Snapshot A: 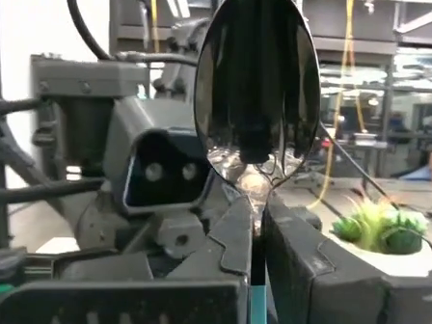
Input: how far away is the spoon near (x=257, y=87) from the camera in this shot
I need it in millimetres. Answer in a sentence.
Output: The z-distance from the camera to the spoon near (x=257, y=87) is 119 mm.
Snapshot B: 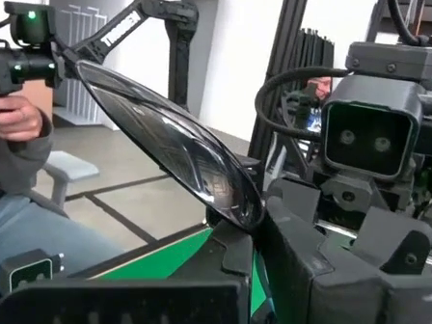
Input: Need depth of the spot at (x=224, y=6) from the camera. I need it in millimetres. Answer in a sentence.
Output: The photo places the spot at (x=224, y=6) at a depth of 3965 mm.
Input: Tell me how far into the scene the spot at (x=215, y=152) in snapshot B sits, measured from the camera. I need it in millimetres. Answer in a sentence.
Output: From where the picture was taken, the spot at (x=215, y=152) in snapshot B is about 89 mm away.
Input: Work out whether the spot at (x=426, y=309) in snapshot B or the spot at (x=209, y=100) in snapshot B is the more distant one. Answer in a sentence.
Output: Ranking the spot at (x=426, y=309) in snapshot B and the spot at (x=209, y=100) in snapshot B by depth, the farther comes out as the spot at (x=209, y=100) in snapshot B.
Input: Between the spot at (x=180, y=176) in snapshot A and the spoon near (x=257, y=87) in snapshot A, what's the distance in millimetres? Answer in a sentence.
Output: In the real scene, the spot at (x=180, y=176) in snapshot A and the spoon near (x=257, y=87) in snapshot A are separated by 67 mm, point to point.
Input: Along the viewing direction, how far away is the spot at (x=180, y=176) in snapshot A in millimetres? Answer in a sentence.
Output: Along the camera's viewing axis, the spot at (x=180, y=176) in snapshot A is 164 mm out.
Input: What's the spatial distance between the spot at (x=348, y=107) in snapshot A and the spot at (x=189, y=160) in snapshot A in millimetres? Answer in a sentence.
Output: Measured point to point, the spot at (x=348, y=107) in snapshot A and the spot at (x=189, y=160) in snapshot A are 4651 mm apart.
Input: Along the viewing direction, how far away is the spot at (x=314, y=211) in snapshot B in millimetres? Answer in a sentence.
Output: The distance from the camera to the spot at (x=314, y=211) in snapshot B is 168 mm.
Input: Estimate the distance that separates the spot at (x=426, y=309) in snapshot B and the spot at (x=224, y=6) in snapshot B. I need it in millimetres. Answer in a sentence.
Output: The spot at (x=426, y=309) in snapshot B and the spot at (x=224, y=6) in snapshot B sit about 4417 mm from each other.
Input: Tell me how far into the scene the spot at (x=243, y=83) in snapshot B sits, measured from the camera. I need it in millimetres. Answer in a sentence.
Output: The spot at (x=243, y=83) in snapshot B has a depth from the camera of 3994 mm.
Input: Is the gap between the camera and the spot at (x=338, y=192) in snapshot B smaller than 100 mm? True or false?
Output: false
